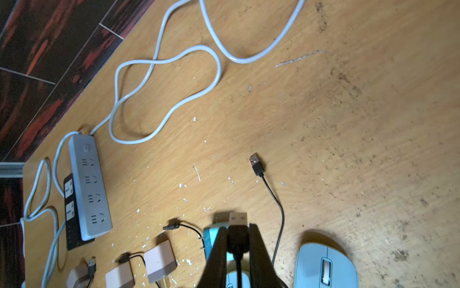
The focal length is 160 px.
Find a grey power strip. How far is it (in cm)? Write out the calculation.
Pixel: (88, 183)
Endpoints: (81, 134), (97, 236)
Size in pixels = √((97 - 81)² + (236 - 134)²) = 103 px
Actual size ≈ 22.8 cm
Depth = focal length · actual size / size in pixels = 160 · 22.8 / 103 = 35.4 cm
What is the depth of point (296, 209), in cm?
20.3
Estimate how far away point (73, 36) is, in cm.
38.9
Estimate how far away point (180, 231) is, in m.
0.273
